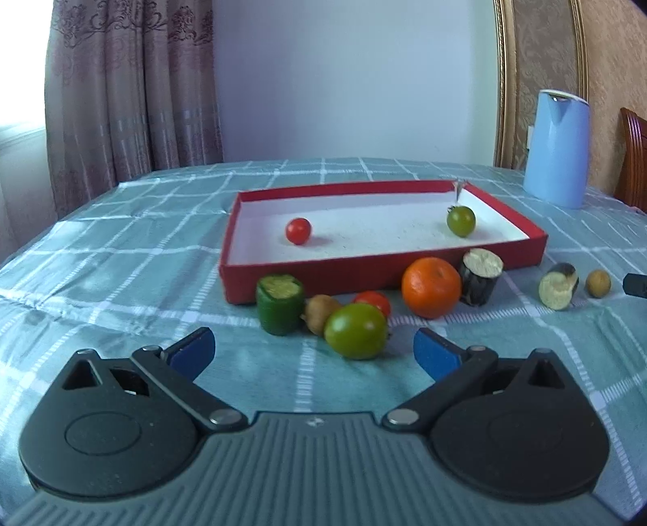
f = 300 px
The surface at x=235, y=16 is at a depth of one hundred centimetres.
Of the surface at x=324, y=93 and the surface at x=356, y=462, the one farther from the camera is the surface at x=324, y=93.
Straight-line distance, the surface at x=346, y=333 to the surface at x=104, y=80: one hundred seven centimetres.
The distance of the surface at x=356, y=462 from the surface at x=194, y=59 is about one hundred fifty-one centimetres.
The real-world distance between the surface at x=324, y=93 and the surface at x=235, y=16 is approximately sixty centimetres.
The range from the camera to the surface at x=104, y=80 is sixty-five centimetres.
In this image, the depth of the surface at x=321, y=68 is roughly one hundred seven centimetres.
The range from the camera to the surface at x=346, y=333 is sixteen centimetres.
